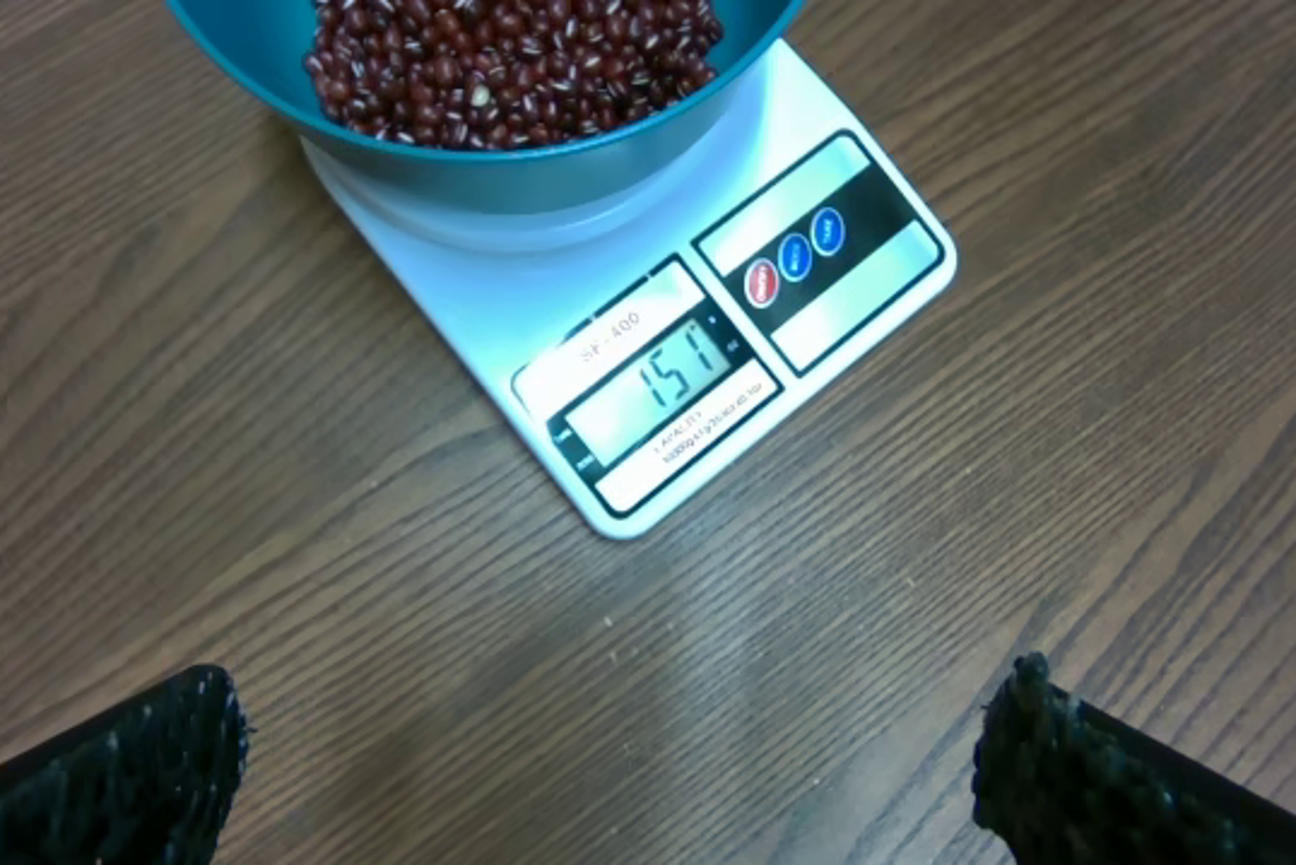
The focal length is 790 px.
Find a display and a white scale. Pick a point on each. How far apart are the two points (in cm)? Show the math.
Display: pixel (654, 386), depth ≈ 24.4 cm
White scale: pixel (654, 314), depth ≈ 24.7 cm
Gap across the image ≈ 2.3 cm
Depth gap = 24.7 - 24.4 = 0.3 cm
Distance = √(gap across the image² + depth gap²) = √(2.3² + 0.3²) = 2.3 cm
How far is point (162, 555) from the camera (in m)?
0.25
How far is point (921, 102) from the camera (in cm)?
28.6
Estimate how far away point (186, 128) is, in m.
0.28
